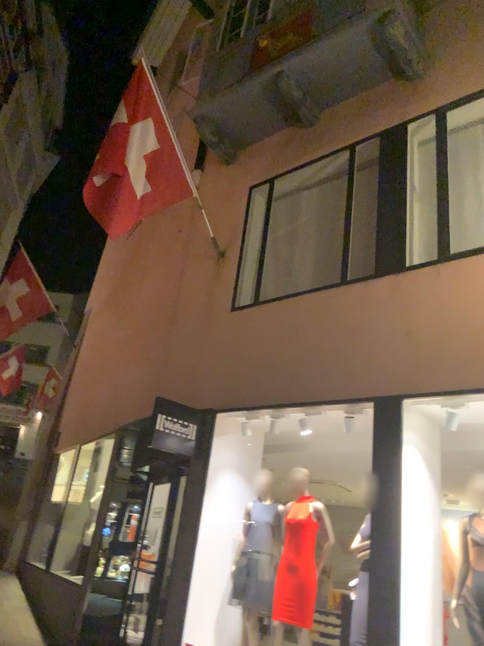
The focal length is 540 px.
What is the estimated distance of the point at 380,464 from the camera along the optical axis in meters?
3.97

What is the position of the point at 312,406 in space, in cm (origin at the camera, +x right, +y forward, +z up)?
(61, 457, -77)

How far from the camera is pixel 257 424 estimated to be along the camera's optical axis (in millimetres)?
4969

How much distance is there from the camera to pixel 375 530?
3770mm

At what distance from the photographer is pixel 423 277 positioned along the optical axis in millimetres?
4348

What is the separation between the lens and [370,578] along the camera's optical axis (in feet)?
12.0

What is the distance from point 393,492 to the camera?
386 centimetres

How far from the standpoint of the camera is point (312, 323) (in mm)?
4859

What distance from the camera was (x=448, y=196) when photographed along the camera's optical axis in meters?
4.48

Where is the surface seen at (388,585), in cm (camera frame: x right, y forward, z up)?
(98, 358, -179)

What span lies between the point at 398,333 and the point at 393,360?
230 mm

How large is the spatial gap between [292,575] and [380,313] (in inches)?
88.5

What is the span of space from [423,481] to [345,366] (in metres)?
1.07

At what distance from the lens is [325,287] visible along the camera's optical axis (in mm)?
4992

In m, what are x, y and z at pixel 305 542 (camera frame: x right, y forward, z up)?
(0.52, 4.35, -1.83)
